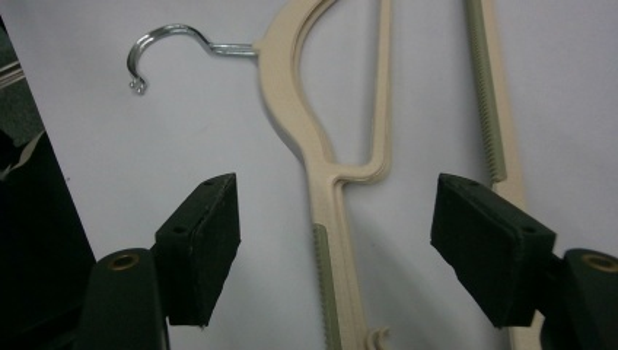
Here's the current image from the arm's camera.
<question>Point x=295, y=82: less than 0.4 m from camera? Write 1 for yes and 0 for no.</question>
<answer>1</answer>
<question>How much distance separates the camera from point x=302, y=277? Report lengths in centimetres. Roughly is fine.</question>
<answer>13 cm</answer>
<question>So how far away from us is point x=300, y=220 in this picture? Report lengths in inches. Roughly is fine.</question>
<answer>6 in</answer>
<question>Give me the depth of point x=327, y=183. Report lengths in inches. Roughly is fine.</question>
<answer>6 in</answer>
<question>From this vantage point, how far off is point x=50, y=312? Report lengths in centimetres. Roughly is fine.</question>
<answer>19 cm</answer>
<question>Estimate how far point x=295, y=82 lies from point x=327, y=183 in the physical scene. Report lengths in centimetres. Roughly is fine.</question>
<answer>6 cm</answer>
